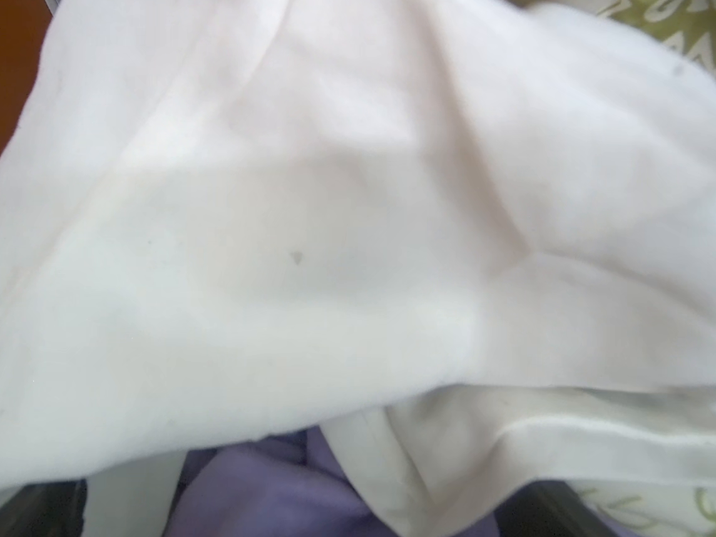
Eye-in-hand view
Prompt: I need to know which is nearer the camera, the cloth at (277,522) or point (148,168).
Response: point (148,168)

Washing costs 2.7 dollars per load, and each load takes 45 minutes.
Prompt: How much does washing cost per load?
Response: 2.7 dollars

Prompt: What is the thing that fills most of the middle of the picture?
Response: A piece of white fabric

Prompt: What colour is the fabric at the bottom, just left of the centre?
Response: Purple

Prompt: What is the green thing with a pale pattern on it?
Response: It looks like a piece of patterned fabric, partly hidden behind the white cloth.

